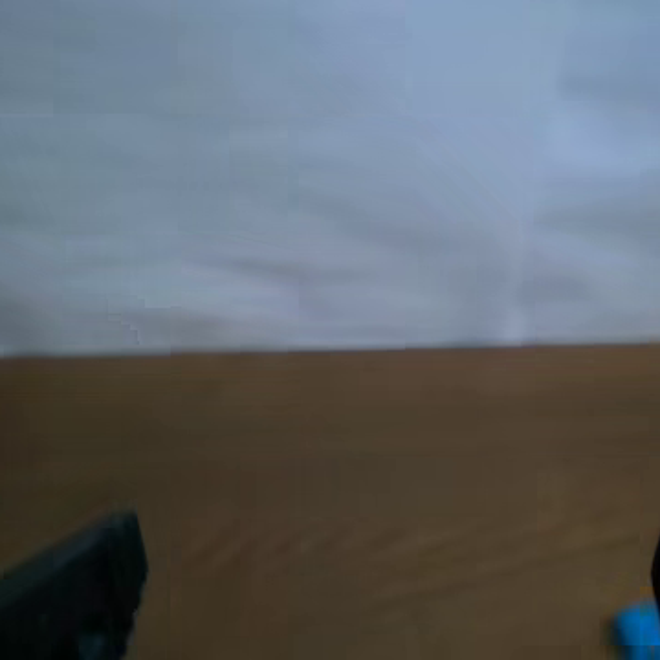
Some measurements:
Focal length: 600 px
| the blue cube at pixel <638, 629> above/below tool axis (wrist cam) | down 28 centimetres |
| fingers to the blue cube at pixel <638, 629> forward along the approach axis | 20 centimetres |
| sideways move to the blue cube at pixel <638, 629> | right 15 centimetres |
